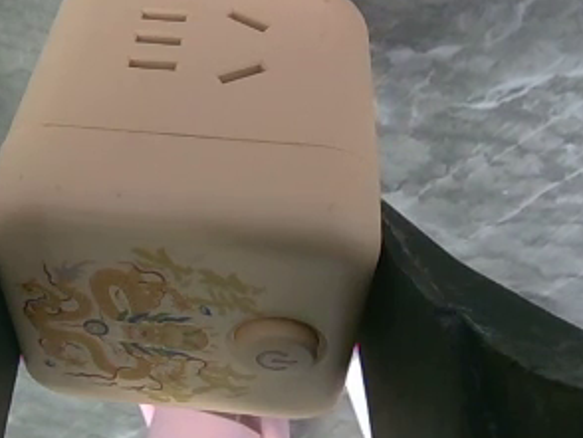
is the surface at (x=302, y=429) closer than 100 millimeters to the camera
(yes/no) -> No
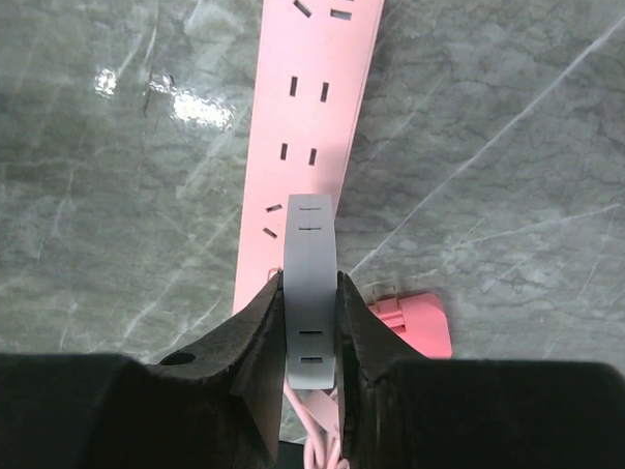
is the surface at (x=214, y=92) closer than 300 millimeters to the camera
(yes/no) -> Yes
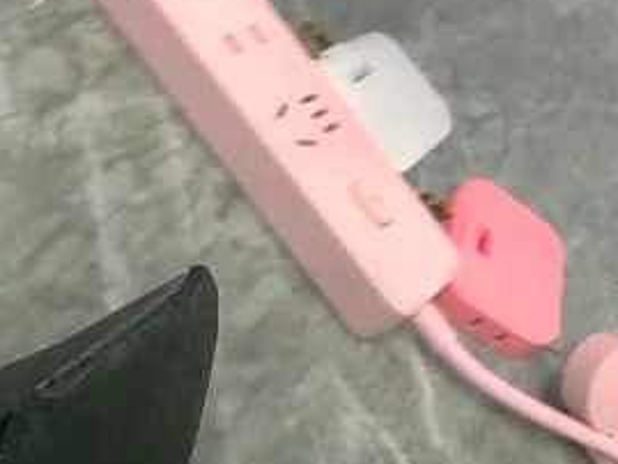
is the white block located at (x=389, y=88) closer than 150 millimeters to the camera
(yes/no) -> No
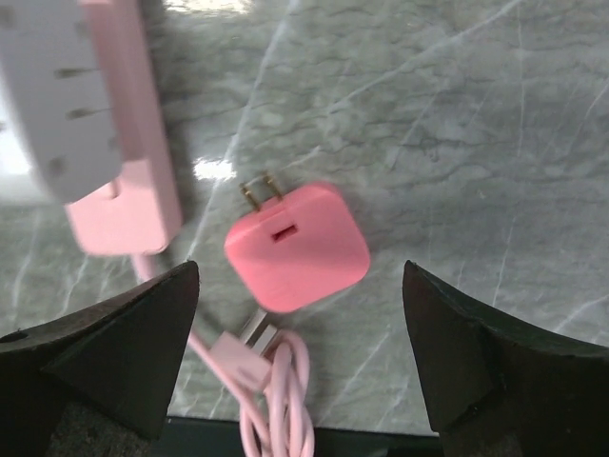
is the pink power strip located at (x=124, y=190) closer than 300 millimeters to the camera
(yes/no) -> Yes
